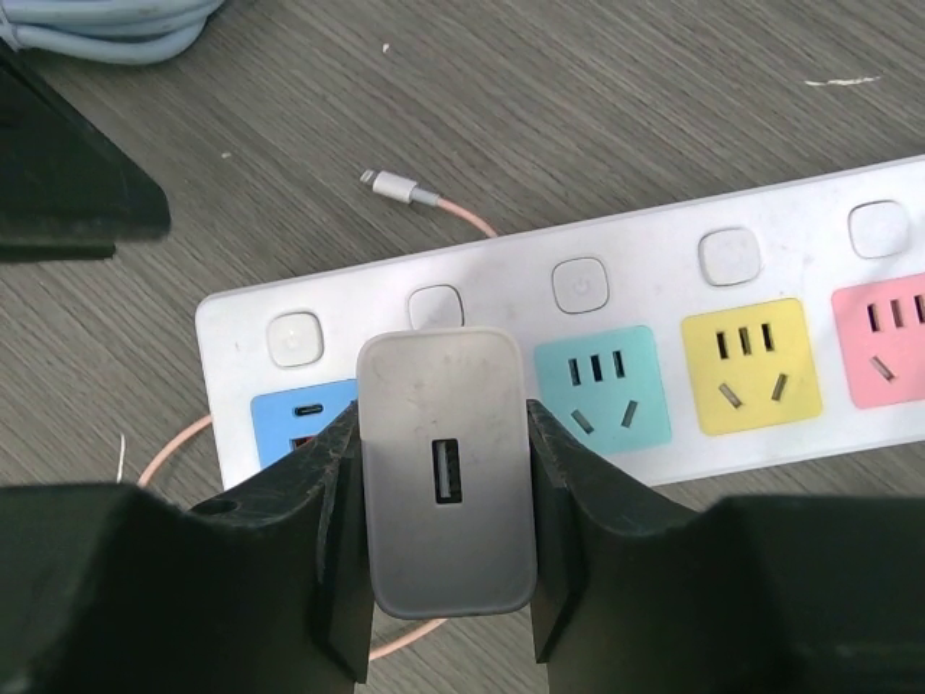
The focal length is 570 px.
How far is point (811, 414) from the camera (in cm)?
15.6
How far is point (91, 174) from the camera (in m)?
0.131
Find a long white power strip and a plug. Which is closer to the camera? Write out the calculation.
Long white power strip: pixel (740, 331), depth ≈ 15.8 cm
Plug: pixel (448, 492), depth ≈ 10.6 cm
Compare the depths: 10.6 < 15.8
Answer: plug
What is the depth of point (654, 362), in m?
0.160
